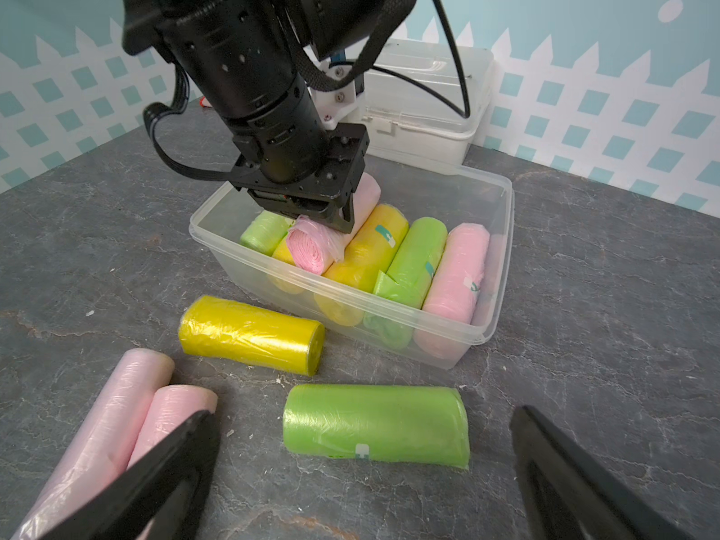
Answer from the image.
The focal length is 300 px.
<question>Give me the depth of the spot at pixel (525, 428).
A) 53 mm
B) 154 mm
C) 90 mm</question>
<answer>C</answer>
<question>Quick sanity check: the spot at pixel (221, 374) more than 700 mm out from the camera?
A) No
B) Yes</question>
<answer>A</answer>
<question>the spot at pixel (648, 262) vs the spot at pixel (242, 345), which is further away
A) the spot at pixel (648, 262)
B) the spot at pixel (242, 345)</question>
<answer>A</answer>
